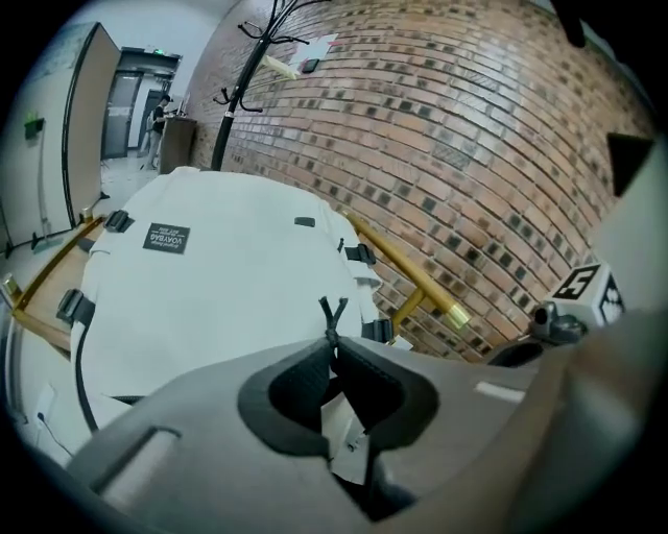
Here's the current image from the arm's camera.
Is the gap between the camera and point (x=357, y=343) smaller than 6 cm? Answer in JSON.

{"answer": false}

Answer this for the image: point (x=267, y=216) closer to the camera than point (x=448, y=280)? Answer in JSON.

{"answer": true}

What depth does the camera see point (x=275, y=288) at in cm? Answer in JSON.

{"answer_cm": 14.0}

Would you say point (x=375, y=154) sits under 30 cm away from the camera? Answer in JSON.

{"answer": false}

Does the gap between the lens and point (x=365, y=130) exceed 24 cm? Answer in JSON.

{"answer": true}

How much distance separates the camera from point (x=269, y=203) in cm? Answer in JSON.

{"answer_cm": 19.9}

